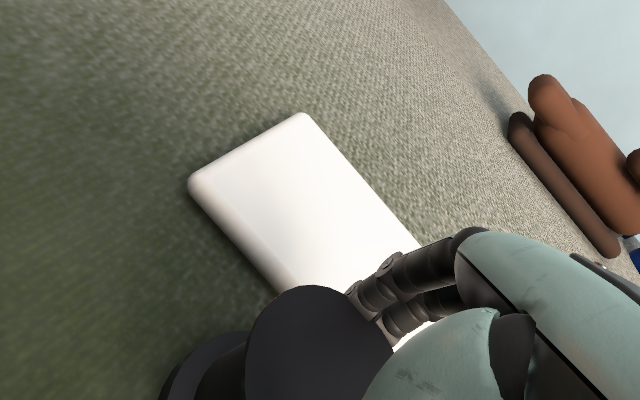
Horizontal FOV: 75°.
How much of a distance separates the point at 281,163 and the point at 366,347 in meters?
0.132

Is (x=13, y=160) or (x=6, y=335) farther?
(x=13, y=160)

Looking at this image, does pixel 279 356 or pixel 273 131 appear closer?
pixel 279 356

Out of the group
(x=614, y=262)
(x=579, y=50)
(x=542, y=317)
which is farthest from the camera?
(x=579, y=50)

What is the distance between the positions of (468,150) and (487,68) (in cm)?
52.8

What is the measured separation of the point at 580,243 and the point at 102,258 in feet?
2.469

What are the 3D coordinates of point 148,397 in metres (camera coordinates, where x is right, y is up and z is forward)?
(-0.063, -0.073, 0.154)

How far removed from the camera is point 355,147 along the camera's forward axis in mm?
357

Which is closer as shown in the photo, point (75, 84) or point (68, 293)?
point (68, 293)

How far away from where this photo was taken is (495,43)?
1.445 meters

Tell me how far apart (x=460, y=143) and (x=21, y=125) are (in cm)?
49.3

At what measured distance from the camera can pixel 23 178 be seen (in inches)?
6.48

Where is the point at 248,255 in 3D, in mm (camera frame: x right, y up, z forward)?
(-36, -28, 209)

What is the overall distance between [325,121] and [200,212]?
16.5cm

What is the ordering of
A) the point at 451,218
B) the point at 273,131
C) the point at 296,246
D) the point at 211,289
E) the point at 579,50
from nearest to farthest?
1. the point at 211,289
2. the point at 296,246
3. the point at 273,131
4. the point at 451,218
5. the point at 579,50

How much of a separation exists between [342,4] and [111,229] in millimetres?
455

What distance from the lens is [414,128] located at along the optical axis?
472 mm

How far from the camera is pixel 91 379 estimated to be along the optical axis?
14.5 centimetres

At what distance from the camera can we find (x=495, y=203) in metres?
0.521

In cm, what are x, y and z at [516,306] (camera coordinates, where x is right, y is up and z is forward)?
(3.6, -1.9, 7.6)

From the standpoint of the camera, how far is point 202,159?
9.17 inches

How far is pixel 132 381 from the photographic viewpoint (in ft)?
0.501

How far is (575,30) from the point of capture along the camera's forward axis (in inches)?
52.66
